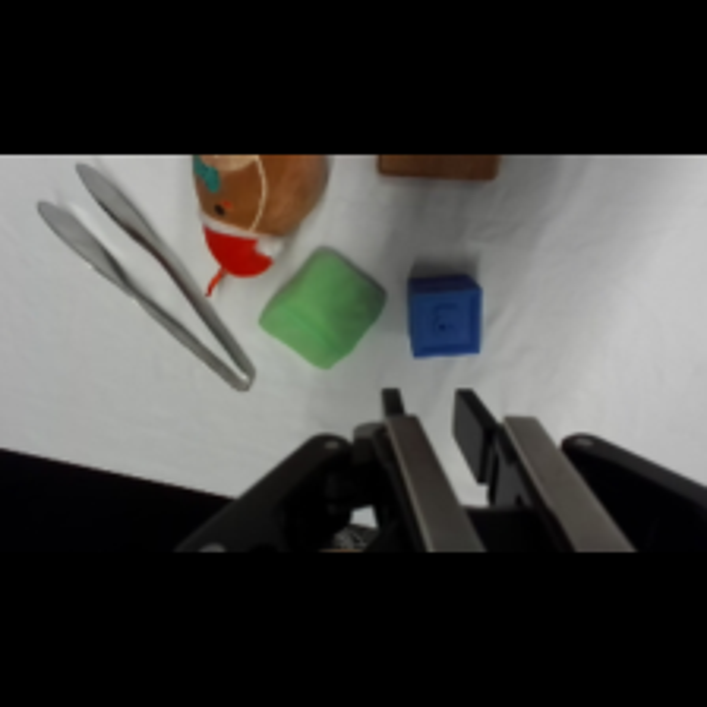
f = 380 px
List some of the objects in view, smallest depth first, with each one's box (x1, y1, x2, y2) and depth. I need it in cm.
- brown plush toy: [193, 155, 325, 297], 26.7 cm
- blue block: [407, 275, 483, 357], 31.0 cm
- green block: [259, 249, 385, 369], 32.4 cm
- metal tongs: [38, 164, 256, 391], 33.1 cm

